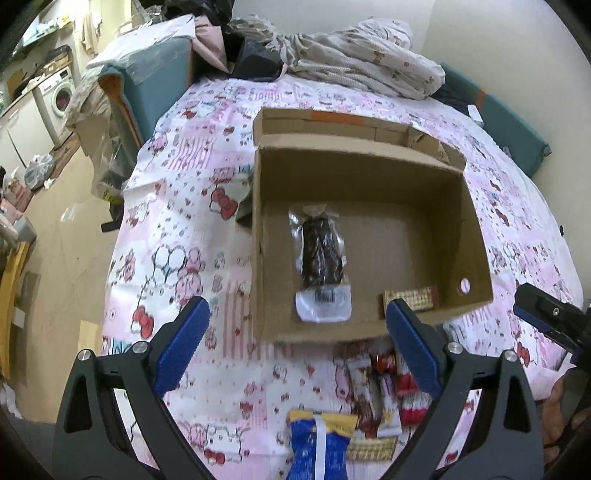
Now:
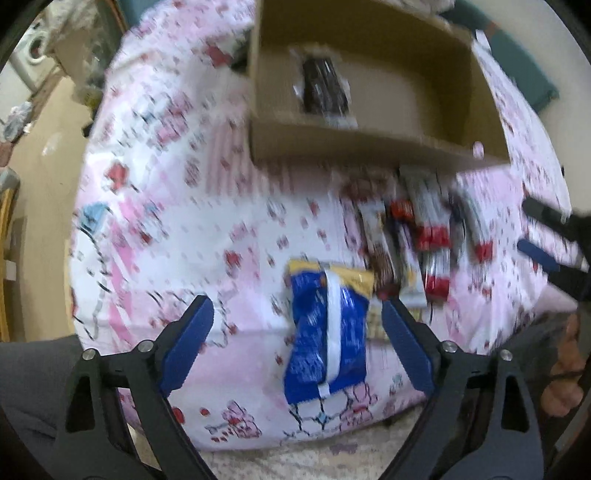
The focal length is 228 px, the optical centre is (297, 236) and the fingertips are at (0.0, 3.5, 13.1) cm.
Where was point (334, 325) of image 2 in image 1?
[320, 456]
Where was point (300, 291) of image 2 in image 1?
[296, 432]
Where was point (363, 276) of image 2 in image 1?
[347, 419]
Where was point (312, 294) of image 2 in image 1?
[306, 435]
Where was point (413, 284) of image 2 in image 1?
[390, 421]
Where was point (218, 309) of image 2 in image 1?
[235, 439]
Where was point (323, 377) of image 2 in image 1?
out of view
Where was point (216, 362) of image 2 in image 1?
[233, 471]
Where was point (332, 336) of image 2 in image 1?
[318, 463]
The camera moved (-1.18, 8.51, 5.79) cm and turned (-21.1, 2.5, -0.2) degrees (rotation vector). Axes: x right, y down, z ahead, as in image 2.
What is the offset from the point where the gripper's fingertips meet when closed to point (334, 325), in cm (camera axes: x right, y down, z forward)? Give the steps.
Match in image 1: (320, 456)
Lens distortion: too large to triangulate
Depth by eye ≈ 14.8 cm
Right of the camera ≈ 2.6 cm
Down from the camera ≈ 6.1 cm
Offset = (right, down, depth) − fingertips = (2.6, 6.1, 14.8) − (0.0, 3.5, 13.1) = (2.6, 2.6, 1.7) cm
Would closing now pinch that exact spot? no
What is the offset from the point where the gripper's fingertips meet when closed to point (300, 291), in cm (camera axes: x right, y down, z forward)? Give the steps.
Match in image 1: (296, 432)
Lens distortion: too large to triangulate
Depth by eye ≈ 17.0 cm
Right of the camera = (x − centre x) × depth ÷ focal length = (300 − 297) × 17.0 ÷ 228 = 0.2 cm
Down from the camera = (y − centre y) × depth ÷ focal length = (291 − 236) × 17.0 ÷ 228 = 4.1 cm
Offset = (right, down, depth) − fingertips = (0.2, 4.1, 17.0) − (0.0, 3.5, 13.1) = (0.2, 0.6, 3.9) cm
Would closing now pinch that exact spot? no
